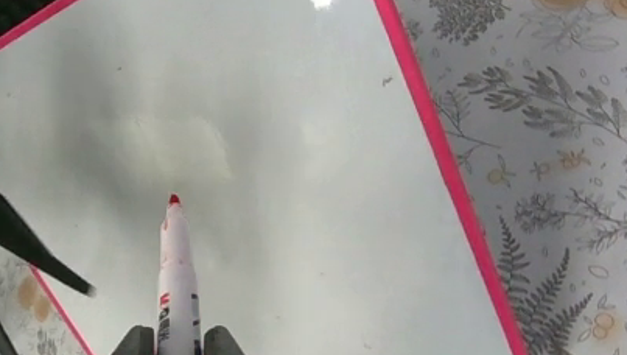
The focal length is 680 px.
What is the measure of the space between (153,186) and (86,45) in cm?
9.0

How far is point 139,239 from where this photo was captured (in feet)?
1.406

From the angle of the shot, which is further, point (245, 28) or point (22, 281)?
point (22, 281)

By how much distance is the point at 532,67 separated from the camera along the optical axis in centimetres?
45.4

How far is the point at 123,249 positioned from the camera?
440 mm

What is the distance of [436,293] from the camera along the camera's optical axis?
1.154 feet

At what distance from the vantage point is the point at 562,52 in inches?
17.58

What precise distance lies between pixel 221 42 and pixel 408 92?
0.091 metres

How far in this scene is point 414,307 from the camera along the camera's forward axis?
362mm

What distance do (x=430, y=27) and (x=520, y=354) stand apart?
248 mm

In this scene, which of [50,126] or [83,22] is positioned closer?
[83,22]

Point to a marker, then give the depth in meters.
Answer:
(171, 248), 0.167 meters

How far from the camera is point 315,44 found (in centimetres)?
31.1

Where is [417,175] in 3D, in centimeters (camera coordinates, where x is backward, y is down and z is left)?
(-32.3, 0.0, -4.5)

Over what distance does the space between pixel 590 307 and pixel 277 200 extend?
0.177 metres

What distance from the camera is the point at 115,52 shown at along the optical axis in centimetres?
35.7

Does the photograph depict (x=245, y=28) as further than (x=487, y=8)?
No

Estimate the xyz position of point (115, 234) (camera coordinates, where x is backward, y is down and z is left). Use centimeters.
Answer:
(-43.6, 3.7, 13.3)
